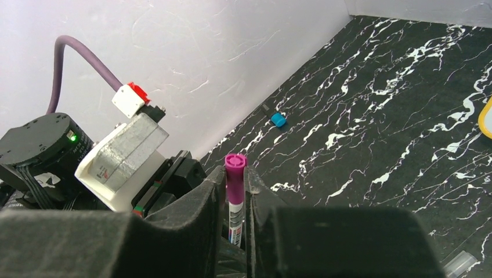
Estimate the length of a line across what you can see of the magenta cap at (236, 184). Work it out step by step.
True size: about 3.0 cm
Edges: (236, 154), (236, 204)
Size in pixels = 204 - 154 = 50 px
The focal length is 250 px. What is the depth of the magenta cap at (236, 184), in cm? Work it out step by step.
Distance = focal length * true size / size in pixels = 250 * 3.0 / 50 = 15.0 cm
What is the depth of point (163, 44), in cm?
55.9
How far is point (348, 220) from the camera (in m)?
0.034
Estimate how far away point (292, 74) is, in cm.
69.9
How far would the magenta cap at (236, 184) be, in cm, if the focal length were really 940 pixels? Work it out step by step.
Distance = focal length * true size / size in pixels = 940 * 3.0 / 50 = 56.4 cm
